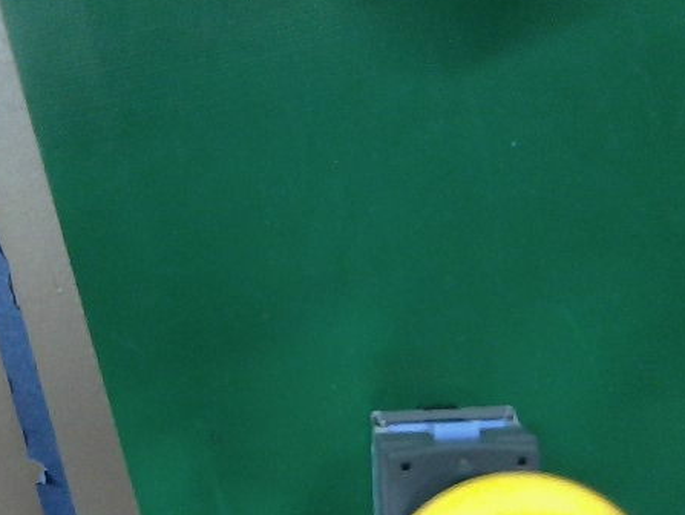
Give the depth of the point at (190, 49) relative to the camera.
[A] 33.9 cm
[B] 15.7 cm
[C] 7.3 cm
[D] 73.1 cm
B
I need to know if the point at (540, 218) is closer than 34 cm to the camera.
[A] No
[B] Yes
B
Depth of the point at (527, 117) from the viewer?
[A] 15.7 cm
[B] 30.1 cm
A
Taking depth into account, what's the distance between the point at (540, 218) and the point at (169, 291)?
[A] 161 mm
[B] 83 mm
B
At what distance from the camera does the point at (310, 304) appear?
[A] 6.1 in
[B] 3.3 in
A
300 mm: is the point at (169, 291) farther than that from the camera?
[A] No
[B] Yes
A
